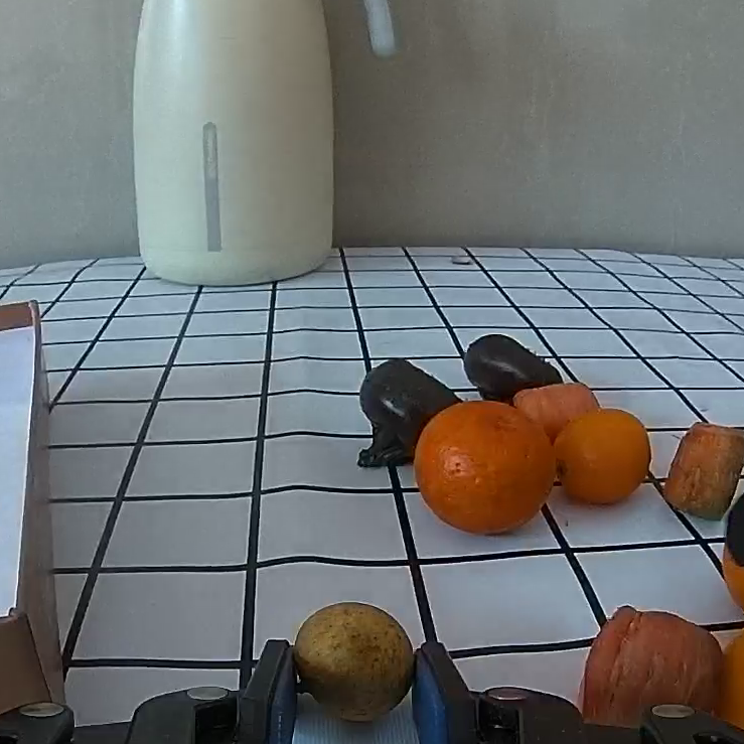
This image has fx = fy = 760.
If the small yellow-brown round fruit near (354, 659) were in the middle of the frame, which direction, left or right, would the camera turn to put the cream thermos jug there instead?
Left.
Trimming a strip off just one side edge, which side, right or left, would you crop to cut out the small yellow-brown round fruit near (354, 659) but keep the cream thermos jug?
Right.
